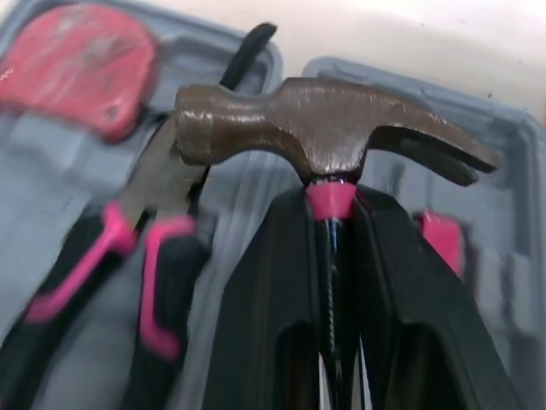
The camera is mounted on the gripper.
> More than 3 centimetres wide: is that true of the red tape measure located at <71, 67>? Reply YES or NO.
YES
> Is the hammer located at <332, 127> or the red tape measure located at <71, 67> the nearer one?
hammer
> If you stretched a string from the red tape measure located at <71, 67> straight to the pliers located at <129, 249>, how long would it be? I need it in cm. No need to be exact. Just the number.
8
